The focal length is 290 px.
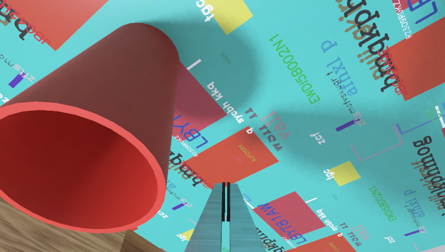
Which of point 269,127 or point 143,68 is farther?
point 269,127

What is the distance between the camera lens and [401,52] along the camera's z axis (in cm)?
18.2

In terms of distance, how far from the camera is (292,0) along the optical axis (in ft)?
0.54

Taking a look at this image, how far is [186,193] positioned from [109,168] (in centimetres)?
12.9

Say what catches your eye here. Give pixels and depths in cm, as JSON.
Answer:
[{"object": "cup", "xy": [86, 153], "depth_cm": 15.0}]

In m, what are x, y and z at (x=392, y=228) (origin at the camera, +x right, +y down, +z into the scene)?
(0.170, 0.103, 0.293)

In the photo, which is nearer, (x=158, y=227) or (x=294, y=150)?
(x=294, y=150)

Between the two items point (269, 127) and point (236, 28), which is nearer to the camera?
point (236, 28)

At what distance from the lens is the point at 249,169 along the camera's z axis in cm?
24.8

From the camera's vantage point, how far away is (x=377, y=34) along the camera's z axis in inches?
6.93

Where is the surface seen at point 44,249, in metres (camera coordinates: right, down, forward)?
(-0.345, 0.239, 0.568)

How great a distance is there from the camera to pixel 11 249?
0.52 m

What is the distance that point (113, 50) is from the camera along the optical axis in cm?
12.9

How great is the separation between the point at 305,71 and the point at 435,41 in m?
0.08

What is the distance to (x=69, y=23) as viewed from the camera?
0.18m

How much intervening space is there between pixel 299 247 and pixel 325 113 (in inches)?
6.94

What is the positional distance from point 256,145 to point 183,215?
11.2cm

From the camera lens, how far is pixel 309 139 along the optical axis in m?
0.23
